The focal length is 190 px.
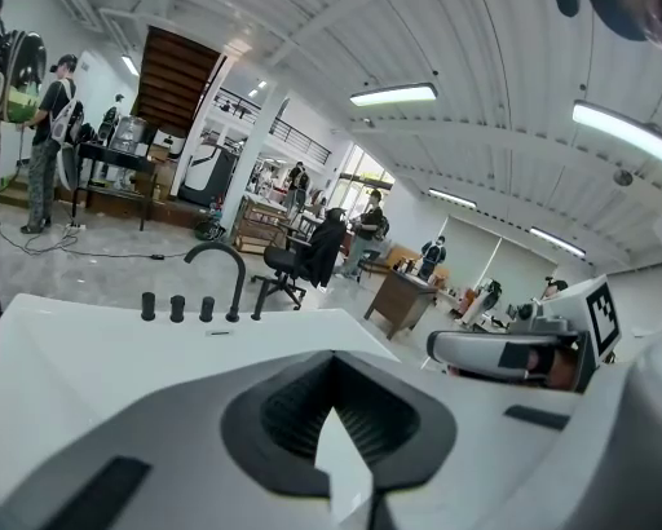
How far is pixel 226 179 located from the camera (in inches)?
105.79

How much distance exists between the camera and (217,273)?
1.807m

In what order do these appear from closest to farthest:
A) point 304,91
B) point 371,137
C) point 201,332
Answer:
point 201,332, point 304,91, point 371,137

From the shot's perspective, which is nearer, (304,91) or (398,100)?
(398,100)

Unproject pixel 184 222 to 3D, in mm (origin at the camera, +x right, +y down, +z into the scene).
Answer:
(-1995, -565, 2267)

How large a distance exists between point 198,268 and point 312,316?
1.505 m

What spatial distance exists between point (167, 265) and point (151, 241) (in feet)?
1.703

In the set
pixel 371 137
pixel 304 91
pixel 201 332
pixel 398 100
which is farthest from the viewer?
pixel 371 137

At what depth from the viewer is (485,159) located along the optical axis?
248.0 cm

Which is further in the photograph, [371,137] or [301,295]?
[371,137]

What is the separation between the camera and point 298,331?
0.756 m

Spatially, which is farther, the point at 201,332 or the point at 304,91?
the point at 304,91

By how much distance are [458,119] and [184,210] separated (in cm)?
390.0

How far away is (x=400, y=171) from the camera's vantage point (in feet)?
13.729

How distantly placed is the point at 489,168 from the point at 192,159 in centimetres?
485.0

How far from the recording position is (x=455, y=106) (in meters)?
1.791

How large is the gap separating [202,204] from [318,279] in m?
2.297

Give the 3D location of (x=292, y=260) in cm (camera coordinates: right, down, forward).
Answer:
(-34.5, -4.0, 175.0)

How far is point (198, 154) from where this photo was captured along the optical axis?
2349 mm

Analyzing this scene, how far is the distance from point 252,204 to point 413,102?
262.1 cm

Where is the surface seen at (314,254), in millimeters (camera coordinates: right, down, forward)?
(-148, -101, 1786)

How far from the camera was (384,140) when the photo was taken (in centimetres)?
346.9

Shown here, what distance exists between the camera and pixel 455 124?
2.075 m
